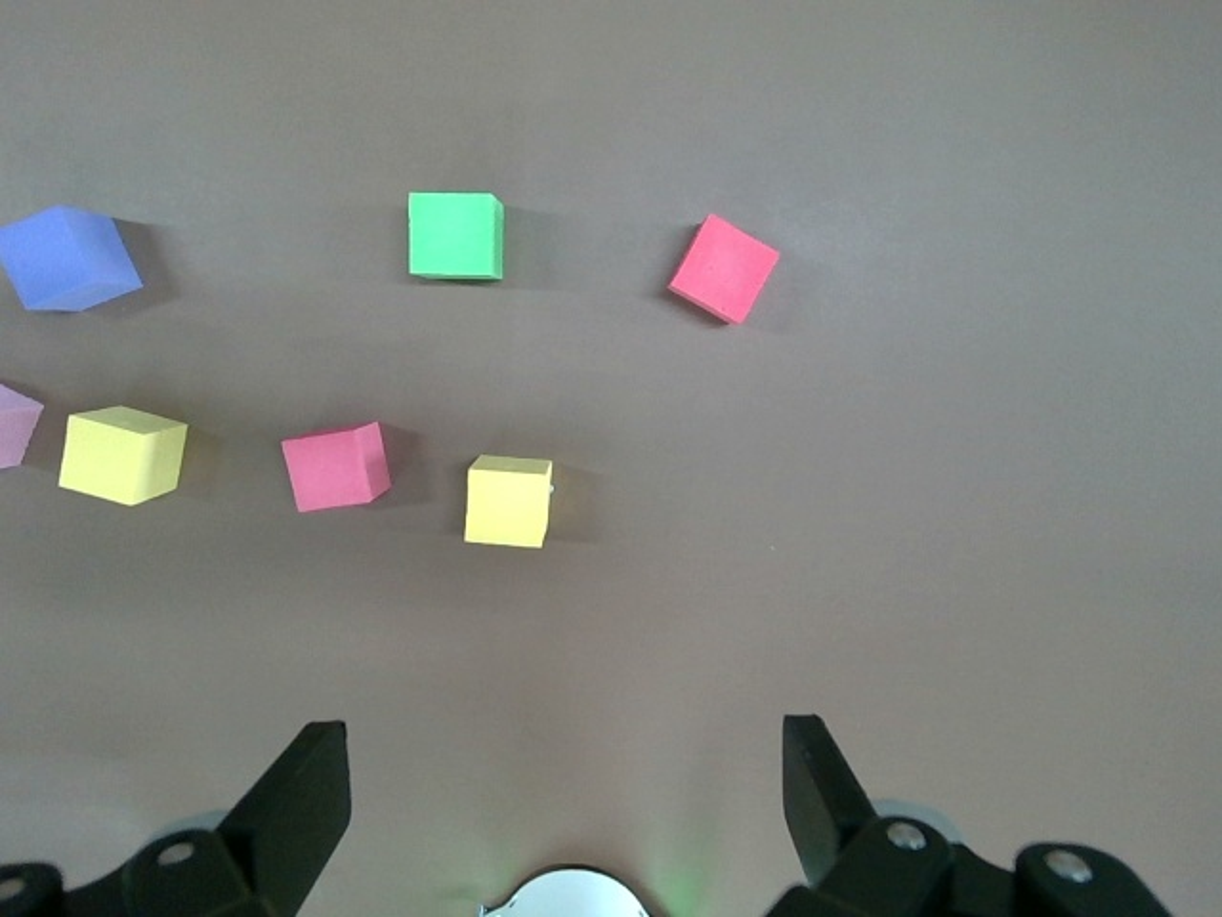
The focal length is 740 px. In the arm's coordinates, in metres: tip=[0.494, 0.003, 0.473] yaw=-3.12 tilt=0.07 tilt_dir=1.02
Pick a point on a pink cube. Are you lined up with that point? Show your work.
Pink cube: at (728, 266)
Where the gripper would land: (618, 434)
Error right in the picture ≈ 0.085 m
Error up in the picture ≈ 0.134 m
Picture right, in the arm's axes = (cos(yaw), sin(yaw)) = (cos(-3.12), sin(-3.12)) = (-1.000, -0.022)
Picture up, in the arm's axes = (-sin(yaw), cos(yaw)) = (0.022, -1.000)
Move = error right * picture right + error up * picture up = 0.085 * (-1.000, -0.022) + 0.134 * (0.022, -1.000) = (-0.082, -0.136) m
New position = tip + move = (0.494, 0.003) + (-0.082, -0.136) = (0.412, -0.133) m
Length of the move = sqrt((-0.082)^2 + (-0.136)^2) = 0.159 m
Lined up (within 0.02 m)? 0.159 >= 0.02, so no
